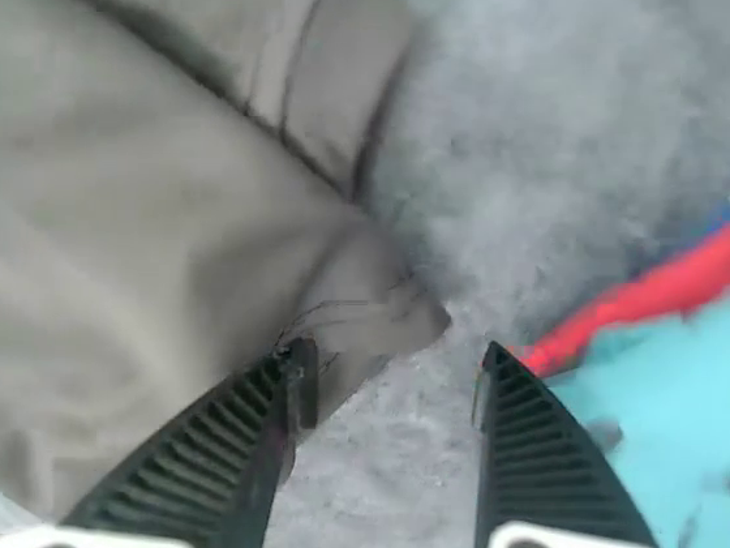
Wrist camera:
Of the spot at pixel <443, 424> and the spot at pixel <694, 89>, the one with the larger depth is the spot at pixel <443, 424>.
Of the spot at pixel <334, 456> and the spot at pixel <184, 463>, the one with the larger depth is the spot at pixel <334, 456>.
Of the spot at pixel <464, 234> and the spot at pixel <415, 28>, the one with the larger depth is the spot at pixel <464, 234>.
The actual distance between the spot at pixel <443, 424> and the spot at pixel <184, 463> is close to 4 inches.
Along the camera's viewing axis, the spot at pixel <327, 85> is 5 inches out.
The estimated distance from the spot at pixel <464, 234> to the spot at pixel <415, 28> is 2 inches.
